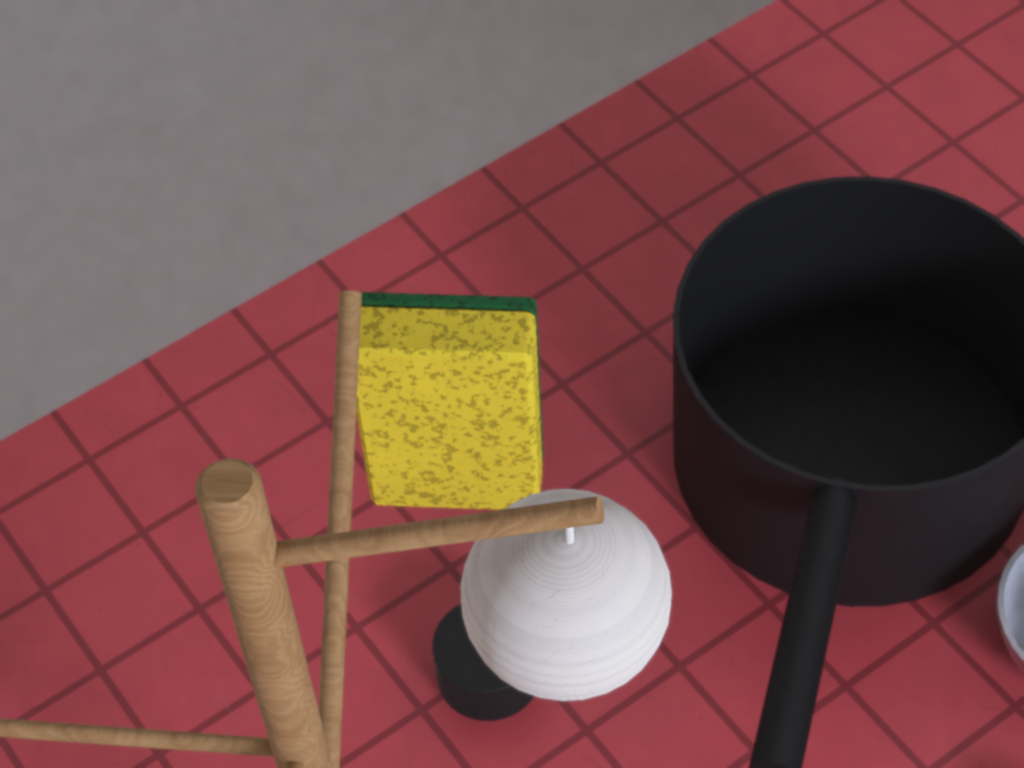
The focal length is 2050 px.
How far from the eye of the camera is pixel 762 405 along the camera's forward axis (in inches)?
45.01

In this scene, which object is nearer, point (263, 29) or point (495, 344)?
point (495, 344)

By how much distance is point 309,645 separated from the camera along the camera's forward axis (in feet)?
3.508

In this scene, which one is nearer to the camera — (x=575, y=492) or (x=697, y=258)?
(x=575, y=492)

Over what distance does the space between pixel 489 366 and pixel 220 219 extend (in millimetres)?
1707

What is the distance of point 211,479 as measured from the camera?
51.7 centimetres

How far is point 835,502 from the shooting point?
3.186 feet

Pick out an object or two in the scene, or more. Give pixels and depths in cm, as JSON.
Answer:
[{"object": "ball", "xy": [568, 603], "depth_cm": 52.5}]

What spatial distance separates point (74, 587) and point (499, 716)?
24.2 centimetres

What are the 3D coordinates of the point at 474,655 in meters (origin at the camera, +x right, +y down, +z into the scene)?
(-0.019, 0.136, 1.025)

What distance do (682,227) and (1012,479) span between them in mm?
294

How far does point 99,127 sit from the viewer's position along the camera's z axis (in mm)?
2497

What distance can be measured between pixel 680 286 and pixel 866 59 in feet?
1.066

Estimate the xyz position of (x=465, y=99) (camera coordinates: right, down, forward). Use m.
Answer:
(-0.057, -0.346, 2.501)

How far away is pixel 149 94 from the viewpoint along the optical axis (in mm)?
2526

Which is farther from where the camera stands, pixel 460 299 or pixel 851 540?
pixel 851 540

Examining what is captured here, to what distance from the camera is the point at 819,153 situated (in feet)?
4.125

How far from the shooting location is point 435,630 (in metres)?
1.035
